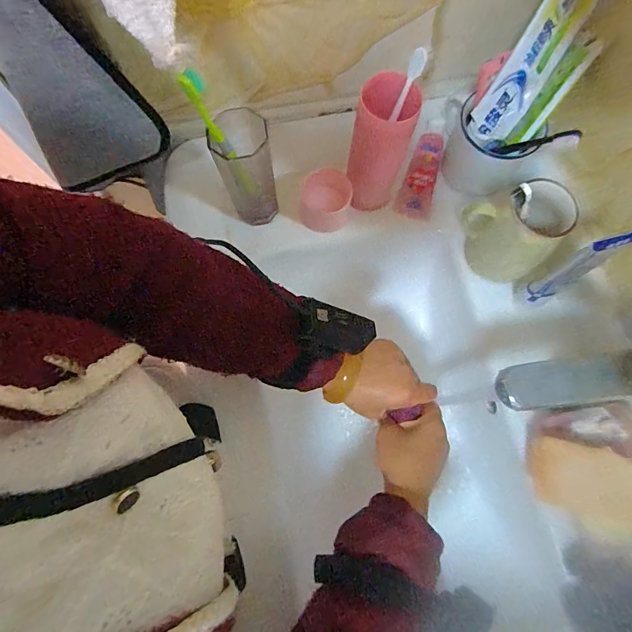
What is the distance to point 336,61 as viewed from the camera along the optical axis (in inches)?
18.18

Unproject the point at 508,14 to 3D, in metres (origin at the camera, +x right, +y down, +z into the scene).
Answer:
(0.215, -0.338, 0.442)

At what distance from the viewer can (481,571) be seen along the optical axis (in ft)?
1.491

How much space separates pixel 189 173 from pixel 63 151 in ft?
0.456

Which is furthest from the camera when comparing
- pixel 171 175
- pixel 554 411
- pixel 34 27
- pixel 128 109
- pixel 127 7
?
pixel 171 175

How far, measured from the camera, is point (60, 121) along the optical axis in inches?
14.57

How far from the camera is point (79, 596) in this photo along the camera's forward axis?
15.8cm

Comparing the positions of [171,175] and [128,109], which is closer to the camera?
[128,109]

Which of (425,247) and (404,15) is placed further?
(425,247)

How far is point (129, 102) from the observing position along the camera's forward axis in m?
0.357

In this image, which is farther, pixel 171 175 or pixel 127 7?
pixel 171 175

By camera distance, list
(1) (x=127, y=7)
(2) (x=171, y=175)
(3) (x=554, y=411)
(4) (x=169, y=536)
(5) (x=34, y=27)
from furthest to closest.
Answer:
(2) (x=171, y=175), (3) (x=554, y=411), (5) (x=34, y=27), (1) (x=127, y=7), (4) (x=169, y=536)

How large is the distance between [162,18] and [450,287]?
42.8 centimetres

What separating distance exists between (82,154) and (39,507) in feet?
1.186

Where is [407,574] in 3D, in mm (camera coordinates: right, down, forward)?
(71, 199, 305)

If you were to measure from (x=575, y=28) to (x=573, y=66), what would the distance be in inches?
1.32

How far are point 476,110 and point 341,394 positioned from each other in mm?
350

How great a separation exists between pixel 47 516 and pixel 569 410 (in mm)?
462

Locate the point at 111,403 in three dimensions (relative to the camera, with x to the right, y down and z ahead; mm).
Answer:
(-104, 44, 200)

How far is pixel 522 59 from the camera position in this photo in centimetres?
40.5

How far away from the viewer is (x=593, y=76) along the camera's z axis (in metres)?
0.406

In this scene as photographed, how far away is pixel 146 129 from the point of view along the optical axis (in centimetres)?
38.6

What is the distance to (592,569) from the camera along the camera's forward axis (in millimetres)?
405
